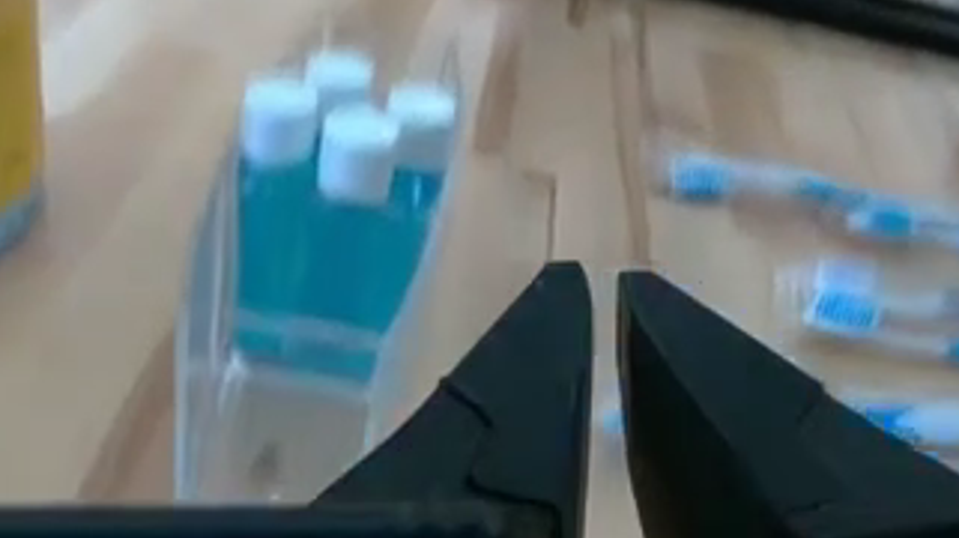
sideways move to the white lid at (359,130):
left 5.7 cm
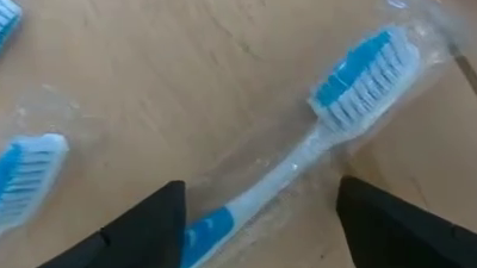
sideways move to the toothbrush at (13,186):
left 6.5 cm
